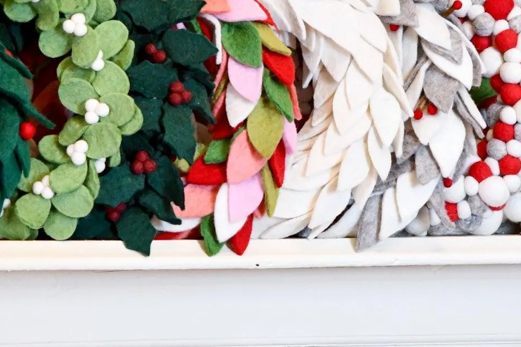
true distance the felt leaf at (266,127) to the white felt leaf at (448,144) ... 0.3 m
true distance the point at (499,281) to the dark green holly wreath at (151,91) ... 0.6 m
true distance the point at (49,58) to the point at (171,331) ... 0.4 m
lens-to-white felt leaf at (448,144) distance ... 2.1 m
